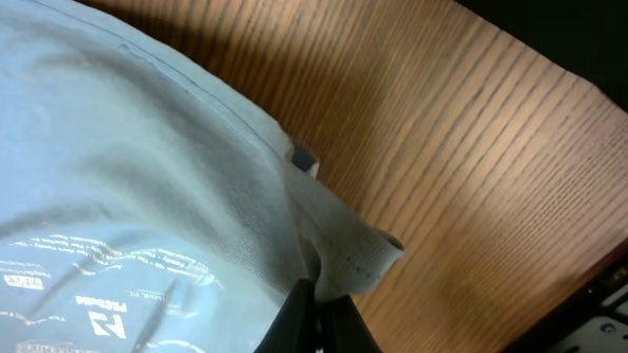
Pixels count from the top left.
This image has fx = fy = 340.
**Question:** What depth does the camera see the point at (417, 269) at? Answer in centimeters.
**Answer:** 29 cm.

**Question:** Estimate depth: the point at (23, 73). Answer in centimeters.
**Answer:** I'd estimate 22 cm.

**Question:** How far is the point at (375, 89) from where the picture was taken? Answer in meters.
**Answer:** Close to 0.22 m.

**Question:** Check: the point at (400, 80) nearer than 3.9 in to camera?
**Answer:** no

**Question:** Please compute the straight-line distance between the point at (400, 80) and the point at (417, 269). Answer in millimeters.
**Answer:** Looks like 164 mm.

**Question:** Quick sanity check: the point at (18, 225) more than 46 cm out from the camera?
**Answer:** no

